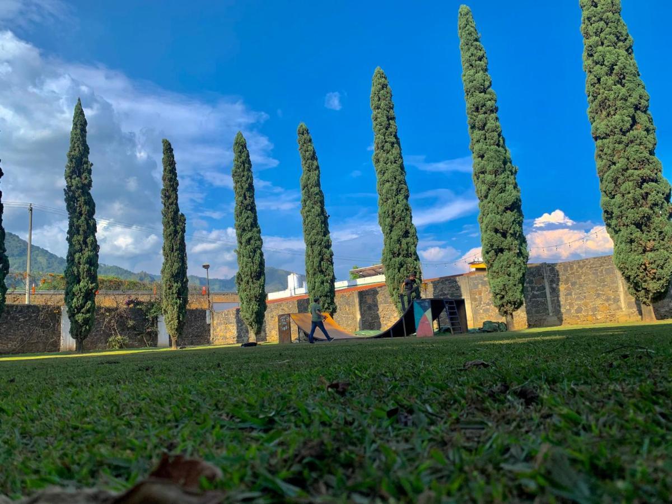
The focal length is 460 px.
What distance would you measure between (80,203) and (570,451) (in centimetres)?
2061

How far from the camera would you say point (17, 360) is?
10.4 metres

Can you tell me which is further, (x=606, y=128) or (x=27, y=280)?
(x=27, y=280)

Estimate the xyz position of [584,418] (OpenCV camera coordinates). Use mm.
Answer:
(621, 414, 1156)

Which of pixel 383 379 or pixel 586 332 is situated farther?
pixel 586 332

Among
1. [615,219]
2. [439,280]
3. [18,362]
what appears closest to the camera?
[18,362]

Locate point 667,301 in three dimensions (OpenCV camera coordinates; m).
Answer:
(9.50, 1.40, 13.28)

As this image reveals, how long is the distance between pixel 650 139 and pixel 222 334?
878 inches

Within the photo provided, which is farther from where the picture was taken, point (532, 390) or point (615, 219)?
point (615, 219)

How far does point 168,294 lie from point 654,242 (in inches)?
732

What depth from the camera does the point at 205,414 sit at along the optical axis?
1515mm

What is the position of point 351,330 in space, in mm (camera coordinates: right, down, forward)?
(703, 3442, 20438)

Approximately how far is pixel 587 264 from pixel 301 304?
43.6ft

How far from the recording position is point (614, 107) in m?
13.5

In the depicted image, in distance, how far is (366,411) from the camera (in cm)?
141

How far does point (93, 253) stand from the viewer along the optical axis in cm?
1848

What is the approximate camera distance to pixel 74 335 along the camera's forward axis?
17.8 meters

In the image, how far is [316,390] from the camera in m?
1.90

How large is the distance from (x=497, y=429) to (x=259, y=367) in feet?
8.52

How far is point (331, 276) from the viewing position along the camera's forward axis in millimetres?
20938

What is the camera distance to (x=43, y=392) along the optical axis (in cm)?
272

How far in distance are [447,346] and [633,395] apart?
3.89m

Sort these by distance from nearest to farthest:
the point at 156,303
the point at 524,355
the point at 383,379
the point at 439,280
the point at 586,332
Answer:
1. the point at 383,379
2. the point at 524,355
3. the point at 586,332
4. the point at 439,280
5. the point at 156,303
